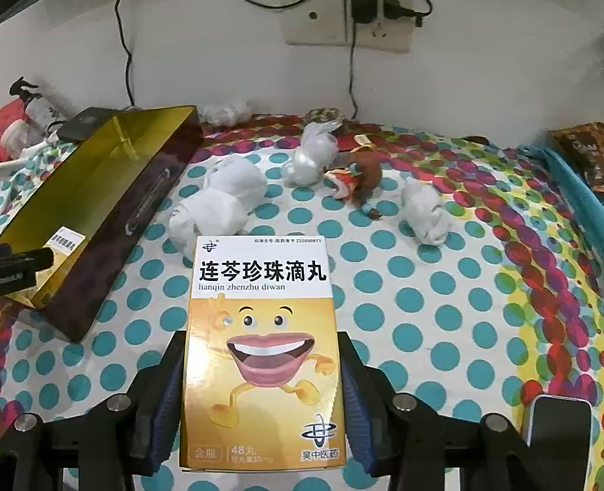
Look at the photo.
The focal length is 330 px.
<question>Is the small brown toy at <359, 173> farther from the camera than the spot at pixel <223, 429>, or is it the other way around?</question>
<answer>The small brown toy at <359, 173></answer>
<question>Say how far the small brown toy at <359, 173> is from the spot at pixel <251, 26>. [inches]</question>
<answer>11.1 inches</answer>
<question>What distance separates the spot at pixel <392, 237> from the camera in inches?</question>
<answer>12.1 inches</answer>
